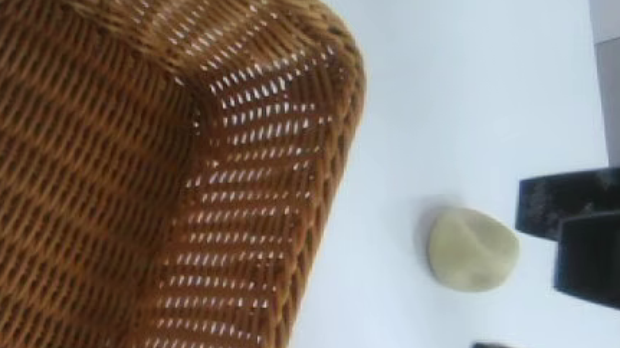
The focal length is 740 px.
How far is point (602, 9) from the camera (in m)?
0.674
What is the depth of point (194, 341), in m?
0.320
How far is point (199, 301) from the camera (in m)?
0.330
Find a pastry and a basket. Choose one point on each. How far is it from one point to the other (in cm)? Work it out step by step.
Pastry: at (472, 246), depth ≈ 49.6 cm
Basket: at (72, 249), depth ≈ 33.1 cm
Gap across the image ≈ 23.6 cm
Depth gap = 49.6 - 33.1 = 16.5 cm
Distance = √(gap across the image² + depth gap²) = √(23.6² + 16.5²) = 28.8 cm
